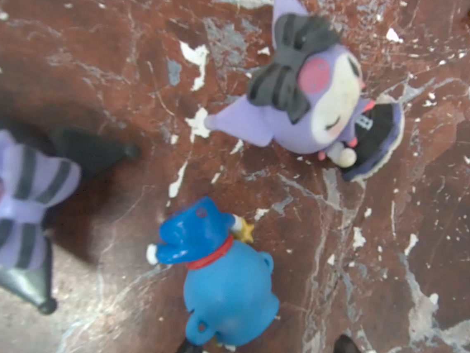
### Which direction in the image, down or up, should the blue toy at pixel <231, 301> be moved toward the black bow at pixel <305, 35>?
Up

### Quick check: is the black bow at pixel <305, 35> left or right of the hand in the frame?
Right

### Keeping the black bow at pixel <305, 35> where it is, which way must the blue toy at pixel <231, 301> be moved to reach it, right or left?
Right

